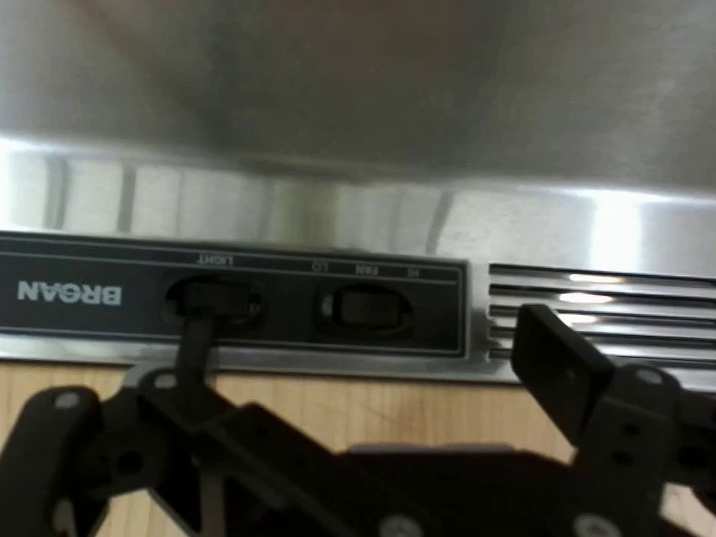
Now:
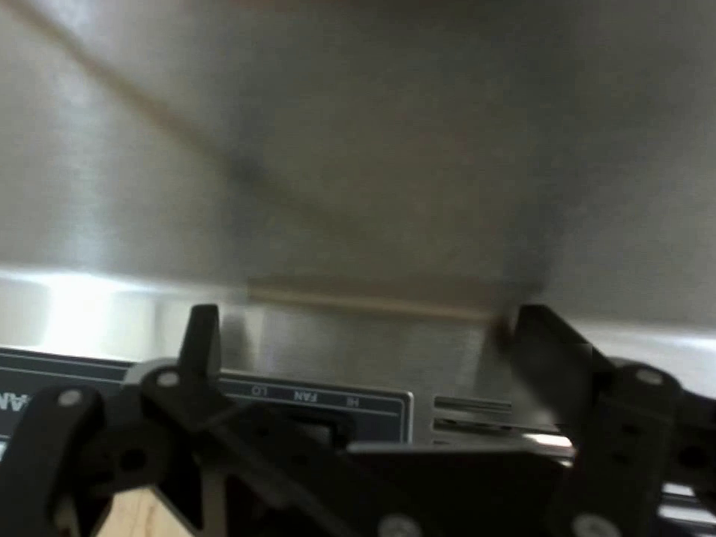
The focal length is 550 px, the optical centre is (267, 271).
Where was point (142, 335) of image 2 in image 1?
[189, 214]
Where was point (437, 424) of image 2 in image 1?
[492, 290]
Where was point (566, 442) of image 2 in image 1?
[604, 300]
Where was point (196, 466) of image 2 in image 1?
on the gripper
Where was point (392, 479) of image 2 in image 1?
on the gripper
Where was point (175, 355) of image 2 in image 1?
[227, 234]
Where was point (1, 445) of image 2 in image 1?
[34, 340]
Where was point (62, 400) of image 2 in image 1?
on the gripper
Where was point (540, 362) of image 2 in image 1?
on the gripper
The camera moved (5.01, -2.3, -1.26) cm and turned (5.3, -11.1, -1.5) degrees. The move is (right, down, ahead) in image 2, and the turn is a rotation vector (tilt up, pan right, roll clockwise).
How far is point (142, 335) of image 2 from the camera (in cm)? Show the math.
In image 1: (189, 214)
Lens distortion: small
With the camera's turn undone = (189, 214) rotated by (-5.3, 11.1, 1.5) degrees = (297, 265)
Parallax in x = 297 − 142 = 155 px
Pixels from centre = 297 − 267 = 30 px
Depth = (focal length × move right − pixels from centre × move ahead) / parallax = (550 × 5.01 − 30 × (-1.26)) / 155 = (2755.5 − (-37.8)) / 155 = 2793.3 / 155 = 18.0 cm
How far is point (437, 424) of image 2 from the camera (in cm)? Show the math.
In image 1: (492, 290)
Lens distortion: small
With the camera's turn undone = (492, 290) rotated by (-5.3, 11.1, 1.5) degrees = (630, 354)
Parallax in x = 630 − 437 = 193 px
Pixels from centre = 630 − 267 = 363 px
Depth = (focal length × move right − pixels from centre × move ahead) / parallax = (550 × 5.01 − 363 × (-1.26)) / 193 = (2755.5 − (-457.38)) / 193 = 3212.88 / 193 = 16.6 cm
